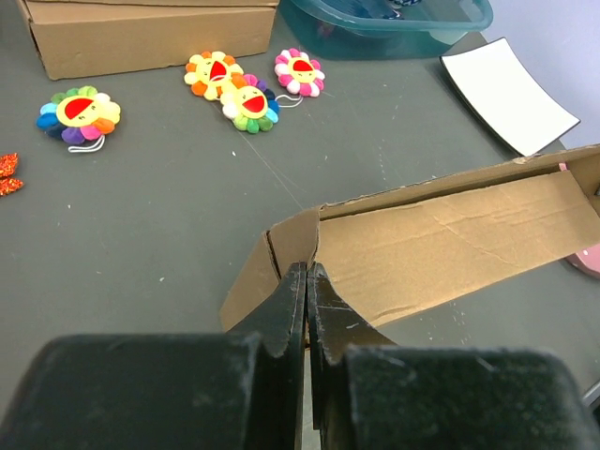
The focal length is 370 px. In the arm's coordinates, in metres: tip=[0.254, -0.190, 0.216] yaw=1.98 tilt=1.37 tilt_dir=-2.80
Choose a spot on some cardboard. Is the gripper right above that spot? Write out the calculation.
Cardboard: pixel (400, 252)
Spot straight below the gripper: (307, 272)
Error right in the image ≈ 0.062 m
Error up in the image ≈ 0.028 m
Image right, in the arm's axes = (cos(yaw), sin(yaw)) = (cos(1.98), sin(1.98)) = (-0.398, 0.917)
Image up, in the arm's axes = (-sin(yaw), cos(yaw)) = (-0.917, -0.398)
Move = error right × image right + error up × image up = 0.062 × (-0.398, 0.917) + 0.028 × (-0.917, -0.398) = (-0.050, 0.046) m
New position = tip + move = (0.254, -0.190) + (-0.050, 0.046) = (0.204, -0.144) m
Distance to move = √((-0.050)² + 0.046²) = 0.068 m
Lined up (within 0.02 m)? 0.068 ≥ 0.02, so no
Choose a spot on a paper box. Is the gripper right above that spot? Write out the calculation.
Paper box: pixel (84, 39)
Spot straight below the gripper: (307, 272)
Error right in the image ≈ -0.181 m
Error up in the image ≈ 0.275 m
Image right, in the arm's axes = (cos(yaw), sin(yaw)) = (cos(1.98), sin(1.98)) = (-0.398, 0.917)
Image up, in the arm's axes = (-sin(yaw), cos(yaw)) = (-0.917, -0.398)
Move = error right × image right + error up × image up = -0.181 × (-0.398, 0.917) + 0.275 × (-0.917, -0.398) = (-0.180, -0.275) m
New position = tip + move = (0.254, -0.190) + (-0.180, -0.275) = (0.074, -0.465) m
Distance to move = √((-0.180)² + (-0.275)²) = 0.329 m
Lined up (within 0.02 m)? 0.329 ≥ 0.02, so no
